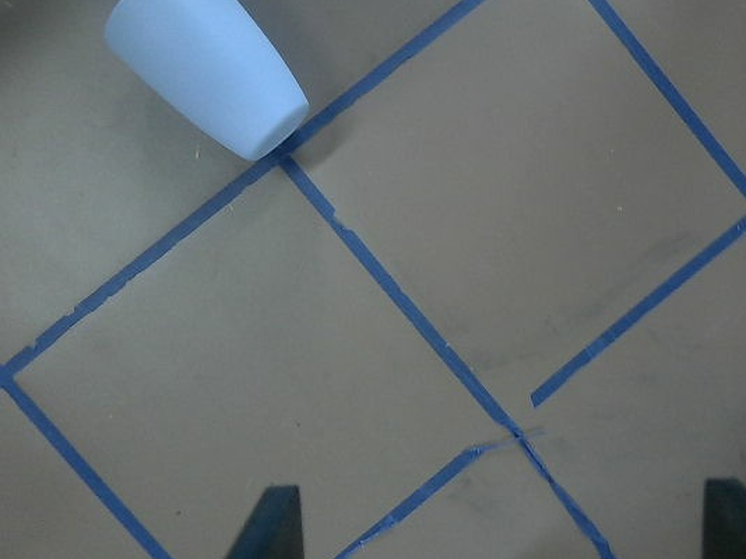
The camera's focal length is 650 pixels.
alignment offset from the tool axis to the cup near (x=182, y=31)	0.167 meters left and 0.168 meters up.
remaining fingertip advance to the cup near (x=182, y=31)	0.227 meters.
